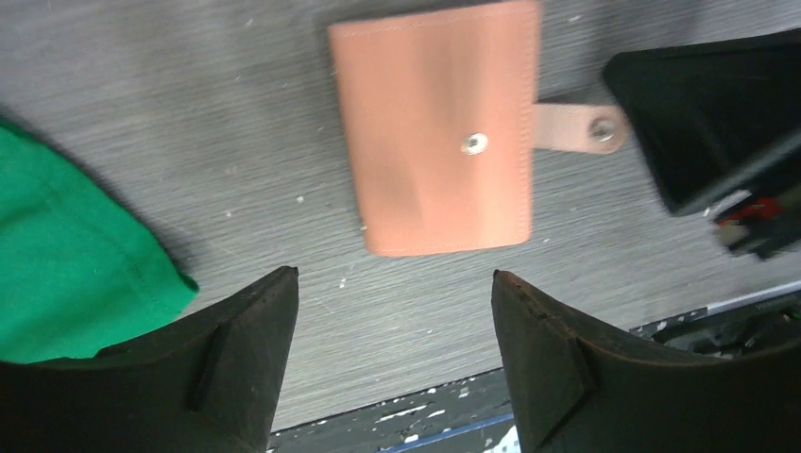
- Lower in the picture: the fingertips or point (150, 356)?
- In the picture, point (150, 356) appears lower than the fingertips.
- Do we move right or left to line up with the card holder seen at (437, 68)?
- Confirmed: right.
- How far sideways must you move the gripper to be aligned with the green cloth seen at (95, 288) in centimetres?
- 13.9 centimeters left, approximately.
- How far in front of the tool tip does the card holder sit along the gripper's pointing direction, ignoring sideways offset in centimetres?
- Approx. 6.5 centimeters.
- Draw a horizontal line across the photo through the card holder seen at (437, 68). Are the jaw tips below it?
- Yes.
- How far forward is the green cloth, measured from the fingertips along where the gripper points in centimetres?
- Approx. 1.7 centimeters.
